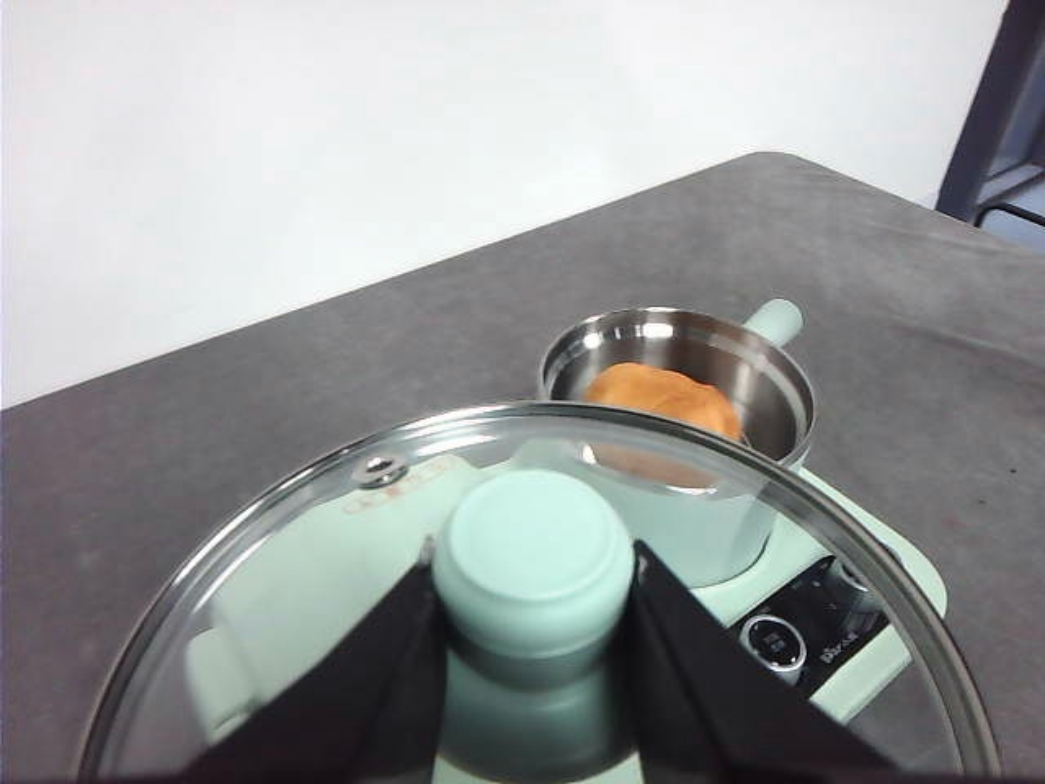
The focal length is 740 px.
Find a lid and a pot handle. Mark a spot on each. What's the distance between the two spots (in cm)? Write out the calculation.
Lid: pixel (502, 513), depth: about 11.5 cm
Pot handle: pixel (778, 322), depth: about 51.2 cm
Offset across the image: about 18.5 cm
Depth offset = 51.2 - 11.5 = 39.7 cm
Distance = sqrt(offset across the image^2 + depth offset^2) = sqrt(18.5^2 + 39.7^2) = 43.8 cm
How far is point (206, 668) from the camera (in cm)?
15.3
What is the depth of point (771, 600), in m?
0.406
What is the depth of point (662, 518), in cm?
42.5
